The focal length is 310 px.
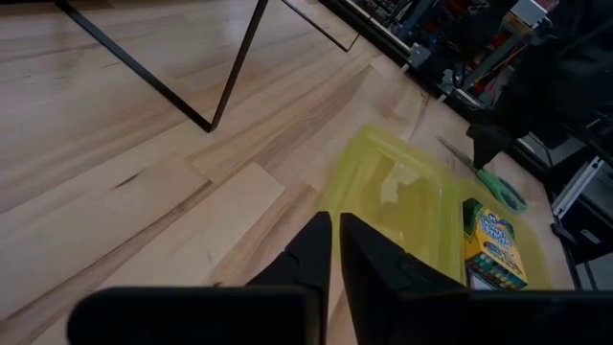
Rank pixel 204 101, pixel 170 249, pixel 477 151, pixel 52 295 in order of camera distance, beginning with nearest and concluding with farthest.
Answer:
pixel 52 295, pixel 170 249, pixel 204 101, pixel 477 151

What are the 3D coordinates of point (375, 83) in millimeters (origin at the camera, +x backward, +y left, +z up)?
(-580, -125, 172)

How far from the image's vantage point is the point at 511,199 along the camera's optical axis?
0.538 metres

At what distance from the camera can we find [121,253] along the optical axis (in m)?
0.199

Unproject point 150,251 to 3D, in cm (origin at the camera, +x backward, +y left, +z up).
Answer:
(-20.8, 10.7, -5.1)

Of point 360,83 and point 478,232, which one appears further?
point 360,83

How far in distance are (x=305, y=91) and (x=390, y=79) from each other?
272mm

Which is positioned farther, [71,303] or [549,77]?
[549,77]

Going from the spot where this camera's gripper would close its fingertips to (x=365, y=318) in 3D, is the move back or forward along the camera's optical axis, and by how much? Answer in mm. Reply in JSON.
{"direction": "back", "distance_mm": 33}

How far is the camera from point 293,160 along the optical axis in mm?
335

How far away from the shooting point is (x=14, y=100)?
0.743ft

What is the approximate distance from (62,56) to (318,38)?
41.5cm

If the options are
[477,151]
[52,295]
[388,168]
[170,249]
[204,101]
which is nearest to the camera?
[52,295]

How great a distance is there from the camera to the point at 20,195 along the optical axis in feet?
0.629

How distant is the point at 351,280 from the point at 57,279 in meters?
0.180

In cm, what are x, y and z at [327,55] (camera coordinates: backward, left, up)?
(-55.1, -3.2, 21.4)

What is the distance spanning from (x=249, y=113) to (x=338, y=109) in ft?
0.504

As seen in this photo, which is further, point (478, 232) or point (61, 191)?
point (478, 232)

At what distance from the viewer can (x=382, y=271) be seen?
66mm

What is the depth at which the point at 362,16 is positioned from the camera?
74.2cm

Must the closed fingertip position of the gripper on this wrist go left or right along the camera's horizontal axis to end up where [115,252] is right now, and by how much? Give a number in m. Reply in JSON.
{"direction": "left", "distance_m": 0.134}

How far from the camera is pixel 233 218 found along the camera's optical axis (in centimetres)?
25.5

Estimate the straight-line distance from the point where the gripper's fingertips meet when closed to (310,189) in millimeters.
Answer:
210

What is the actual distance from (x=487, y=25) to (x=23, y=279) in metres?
0.741

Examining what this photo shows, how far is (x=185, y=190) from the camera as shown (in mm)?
249

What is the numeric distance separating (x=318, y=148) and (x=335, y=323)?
0.198 m

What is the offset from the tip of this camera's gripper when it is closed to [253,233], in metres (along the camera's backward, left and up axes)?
(-0.146, 0.056, -0.028)
